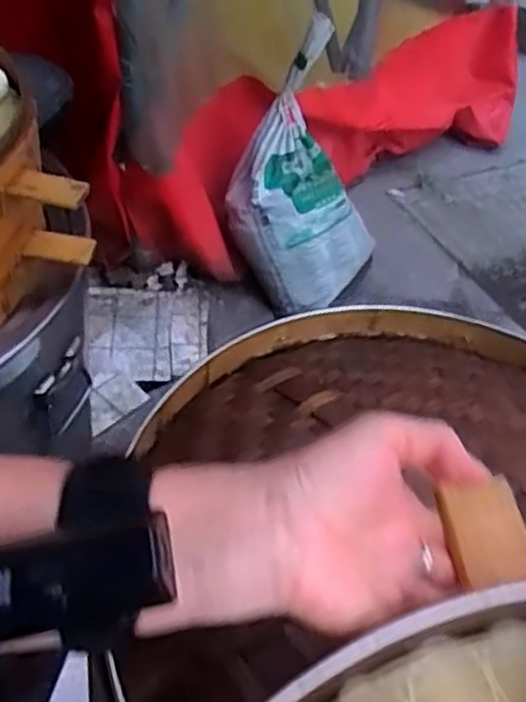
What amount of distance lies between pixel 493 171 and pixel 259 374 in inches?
84.94

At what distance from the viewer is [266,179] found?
1754mm

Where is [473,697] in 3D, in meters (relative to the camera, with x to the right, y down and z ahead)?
(0.089, 0.145, 0.332)

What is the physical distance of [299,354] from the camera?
0.704 metres

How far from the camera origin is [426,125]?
2388 millimetres

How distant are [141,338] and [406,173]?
1.182 metres

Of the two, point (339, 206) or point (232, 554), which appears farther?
point (339, 206)

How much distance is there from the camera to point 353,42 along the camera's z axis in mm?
2074

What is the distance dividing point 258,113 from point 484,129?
3.795 feet

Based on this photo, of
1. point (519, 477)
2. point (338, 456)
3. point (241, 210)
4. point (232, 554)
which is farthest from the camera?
point (241, 210)

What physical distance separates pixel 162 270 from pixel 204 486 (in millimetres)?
1617

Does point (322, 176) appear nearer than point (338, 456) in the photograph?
No

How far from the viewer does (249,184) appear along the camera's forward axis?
178.1 centimetres

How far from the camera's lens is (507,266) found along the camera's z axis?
2.185m

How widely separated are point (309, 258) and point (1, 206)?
45.60 inches

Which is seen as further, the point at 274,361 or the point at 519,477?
the point at 274,361

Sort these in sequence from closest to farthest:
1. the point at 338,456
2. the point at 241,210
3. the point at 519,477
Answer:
the point at 338,456 → the point at 519,477 → the point at 241,210

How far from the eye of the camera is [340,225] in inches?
70.79

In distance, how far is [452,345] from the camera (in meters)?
0.741

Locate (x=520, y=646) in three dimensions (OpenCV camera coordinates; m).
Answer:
(0.116, 0.131, 0.348)

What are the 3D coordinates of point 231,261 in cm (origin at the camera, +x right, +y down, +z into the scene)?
(-7.8, -22.6, 189.0)

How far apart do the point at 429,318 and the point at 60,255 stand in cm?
39.4

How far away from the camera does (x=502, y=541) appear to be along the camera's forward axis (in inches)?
15.57
